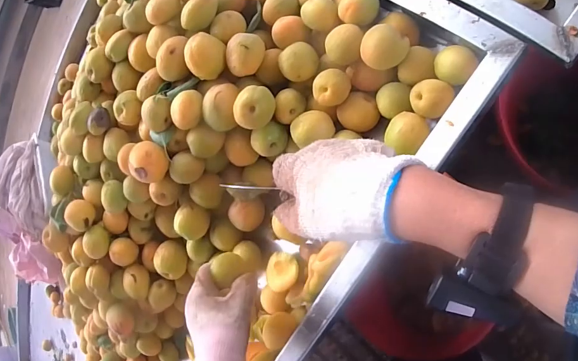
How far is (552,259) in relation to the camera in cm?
19.1

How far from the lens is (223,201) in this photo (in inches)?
19.18

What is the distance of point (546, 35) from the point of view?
10.43 inches

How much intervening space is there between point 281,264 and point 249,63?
0.229m

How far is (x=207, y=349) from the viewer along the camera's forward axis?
33.5cm

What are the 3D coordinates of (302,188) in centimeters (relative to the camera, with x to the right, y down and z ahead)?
(1.0, 0.6, 28.2)

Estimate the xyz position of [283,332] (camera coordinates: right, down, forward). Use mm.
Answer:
(-12, 177, 439)

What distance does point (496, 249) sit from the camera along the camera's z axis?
20.7 cm

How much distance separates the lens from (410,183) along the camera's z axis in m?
0.238

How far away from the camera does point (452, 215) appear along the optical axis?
0.718 feet

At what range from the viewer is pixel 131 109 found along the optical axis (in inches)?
18.44

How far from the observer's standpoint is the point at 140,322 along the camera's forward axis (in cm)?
56.2

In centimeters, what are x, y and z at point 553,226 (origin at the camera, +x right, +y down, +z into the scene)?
(15.9, 2.5, 19.7)
